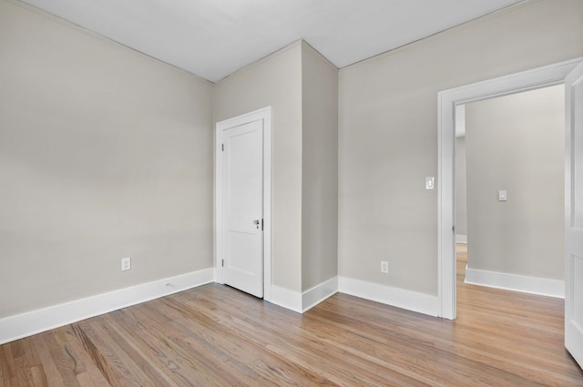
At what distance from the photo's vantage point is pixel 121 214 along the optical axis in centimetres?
273

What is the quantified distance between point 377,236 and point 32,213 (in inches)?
125

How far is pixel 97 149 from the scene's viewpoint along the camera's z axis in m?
2.57

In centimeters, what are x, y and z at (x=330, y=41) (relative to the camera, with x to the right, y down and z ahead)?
(39, -152, 268)

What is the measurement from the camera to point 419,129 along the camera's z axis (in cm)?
265

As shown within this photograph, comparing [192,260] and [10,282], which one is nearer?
[10,282]

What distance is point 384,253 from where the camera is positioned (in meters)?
2.86

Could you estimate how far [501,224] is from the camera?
11.0 feet

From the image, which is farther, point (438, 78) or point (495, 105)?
point (495, 105)

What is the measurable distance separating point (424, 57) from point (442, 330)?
251 centimetres

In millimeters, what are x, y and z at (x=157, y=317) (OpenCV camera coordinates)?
(-1263, 1164, 2525)

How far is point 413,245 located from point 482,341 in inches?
35.6

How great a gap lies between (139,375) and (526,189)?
4.26 meters

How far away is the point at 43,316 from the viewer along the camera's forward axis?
2.25 metres

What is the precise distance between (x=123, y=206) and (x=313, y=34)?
2.55 meters

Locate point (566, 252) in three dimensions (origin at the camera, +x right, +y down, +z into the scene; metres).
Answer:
(2.03, 0.44, 1.99)

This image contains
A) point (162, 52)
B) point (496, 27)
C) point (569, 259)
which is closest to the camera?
point (569, 259)

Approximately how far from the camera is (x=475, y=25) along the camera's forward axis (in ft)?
7.73

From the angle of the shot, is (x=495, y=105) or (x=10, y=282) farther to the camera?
(x=495, y=105)

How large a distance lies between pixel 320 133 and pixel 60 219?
2.56 meters

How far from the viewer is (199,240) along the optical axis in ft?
11.3

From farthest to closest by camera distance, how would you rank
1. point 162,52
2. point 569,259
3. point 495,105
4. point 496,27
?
1. point 495,105
2. point 162,52
3. point 496,27
4. point 569,259

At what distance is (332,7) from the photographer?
2229mm
